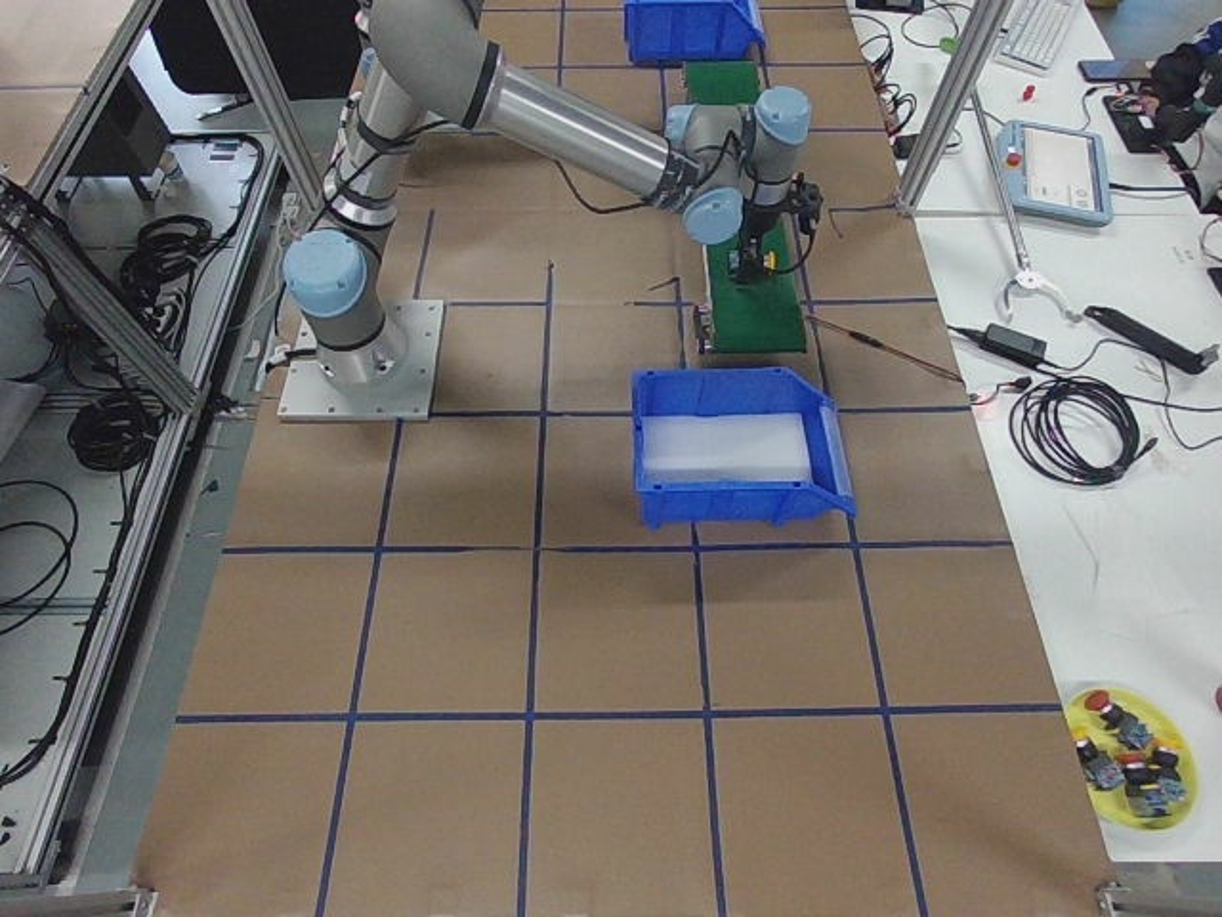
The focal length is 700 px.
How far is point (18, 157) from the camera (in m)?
1.463
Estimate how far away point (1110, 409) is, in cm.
124.8
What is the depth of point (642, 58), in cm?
164.7
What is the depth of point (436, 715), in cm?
95.0
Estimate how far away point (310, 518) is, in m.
1.089
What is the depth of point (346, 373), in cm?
116.7
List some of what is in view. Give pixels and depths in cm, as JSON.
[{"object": "black power adapter", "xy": [1005, 339], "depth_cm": 132.7}, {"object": "aluminium frame post", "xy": [978, 39], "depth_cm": 109.9}, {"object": "coiled black cable", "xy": [1035, 423], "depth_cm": 124.4}, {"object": "yellow plate of buttons", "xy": [1138, 768], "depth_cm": 95.0}, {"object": "white foam pad right bin", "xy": [678, 447], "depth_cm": 111.4}, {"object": "teach pendant tablet", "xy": [1058, 172], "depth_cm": 152.7}]
